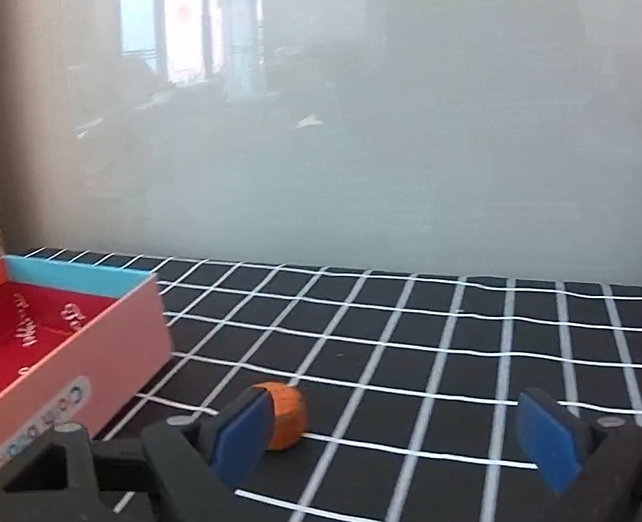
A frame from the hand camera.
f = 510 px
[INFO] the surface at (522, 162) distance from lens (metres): 0.393
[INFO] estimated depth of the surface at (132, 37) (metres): 0.480
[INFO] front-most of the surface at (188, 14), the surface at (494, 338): surface at (494, 338)
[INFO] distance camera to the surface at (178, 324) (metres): 0.368
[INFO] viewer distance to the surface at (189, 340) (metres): 0.345
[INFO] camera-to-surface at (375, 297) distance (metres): 0.385
